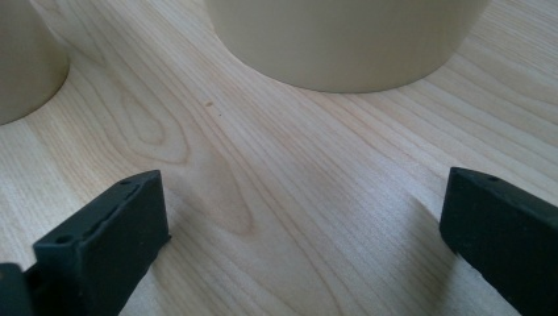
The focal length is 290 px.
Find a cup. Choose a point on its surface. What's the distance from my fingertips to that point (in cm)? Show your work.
Where the fingertips would meet: at (301, 174), depth ≈ 11.2 cm
Cup: at (328, 45), depth ≈ 10.3 cm
Ahead = object depth - fingertip depth = 10.3 - 11.2 = -0.9 cm
Right of the fingertips ≈ 0.9 cm
Down from the fingertips ≈ -4.7 cm
Total distance = √(ahead² + right² + down²) = √((-0.9)² + 0.9² + (-4.7)²) = 4.9 cm
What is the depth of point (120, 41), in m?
0.137
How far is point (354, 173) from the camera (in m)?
0.105
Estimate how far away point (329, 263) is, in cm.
9.1
